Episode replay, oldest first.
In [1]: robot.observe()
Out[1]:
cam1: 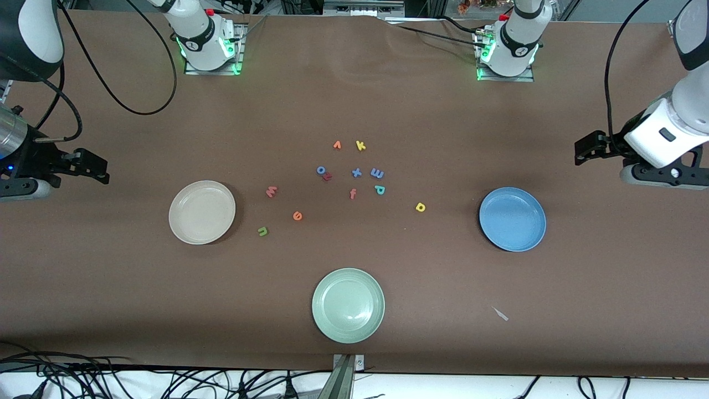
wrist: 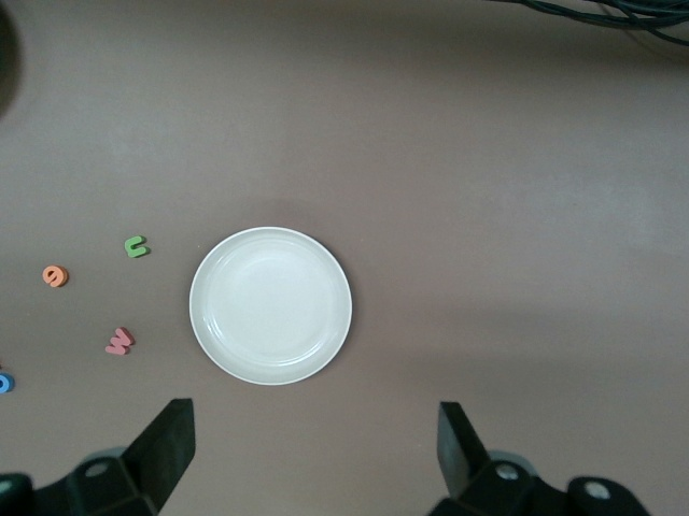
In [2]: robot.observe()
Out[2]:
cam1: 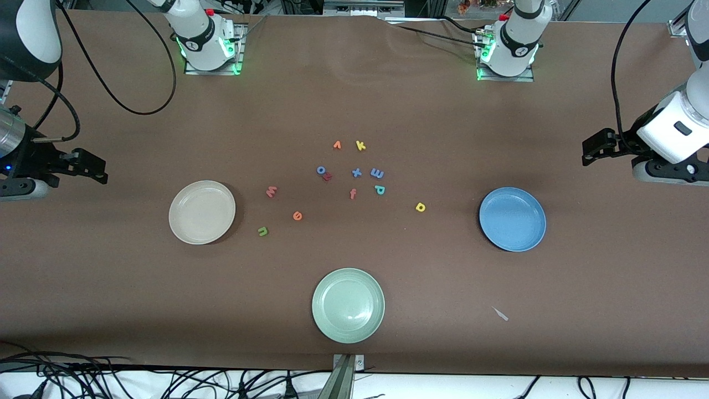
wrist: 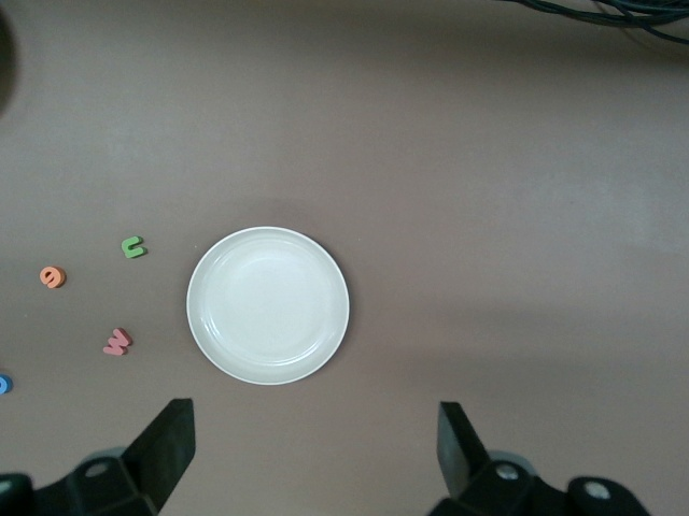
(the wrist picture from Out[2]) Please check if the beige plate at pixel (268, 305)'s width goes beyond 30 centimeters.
Nope.
